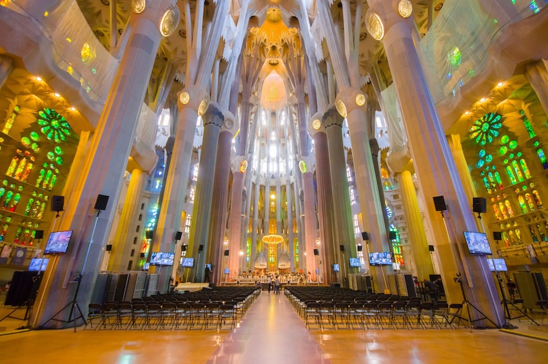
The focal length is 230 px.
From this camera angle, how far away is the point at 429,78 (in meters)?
14.2

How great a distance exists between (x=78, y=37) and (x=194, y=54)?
723cm

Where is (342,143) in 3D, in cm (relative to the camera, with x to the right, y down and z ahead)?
(648, -369, 2227)

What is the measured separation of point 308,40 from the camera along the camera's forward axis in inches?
1126

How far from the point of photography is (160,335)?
5.68 metres

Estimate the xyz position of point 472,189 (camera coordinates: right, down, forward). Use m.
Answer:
(11.35, 0.41, 13.38)

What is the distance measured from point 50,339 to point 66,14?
1424 centimetres

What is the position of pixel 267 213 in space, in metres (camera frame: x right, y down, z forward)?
(-1.19, 6.12, 45.25)

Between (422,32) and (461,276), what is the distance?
69.5 ft

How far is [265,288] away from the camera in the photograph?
1032 inches

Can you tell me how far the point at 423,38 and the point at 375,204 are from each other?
1077 centimetres

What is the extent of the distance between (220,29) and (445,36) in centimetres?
1721

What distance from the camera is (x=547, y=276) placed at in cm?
1422

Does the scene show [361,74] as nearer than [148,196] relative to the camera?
Yes

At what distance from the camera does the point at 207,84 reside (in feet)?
67.1

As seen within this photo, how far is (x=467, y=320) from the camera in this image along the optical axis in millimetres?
6883

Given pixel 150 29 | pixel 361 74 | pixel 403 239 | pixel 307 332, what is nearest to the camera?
pixel 307 332

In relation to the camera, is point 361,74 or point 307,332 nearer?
point 307,332

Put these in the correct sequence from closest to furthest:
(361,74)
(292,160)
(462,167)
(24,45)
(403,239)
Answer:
1. (24,45)
2. (462,167)
3. (361,74)
4. (403,239)
5. (292,160)

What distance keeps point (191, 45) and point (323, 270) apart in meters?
22.6

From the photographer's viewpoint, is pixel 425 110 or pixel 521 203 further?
pixel 521 203

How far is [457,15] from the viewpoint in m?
12.0

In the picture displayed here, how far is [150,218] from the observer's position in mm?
30281
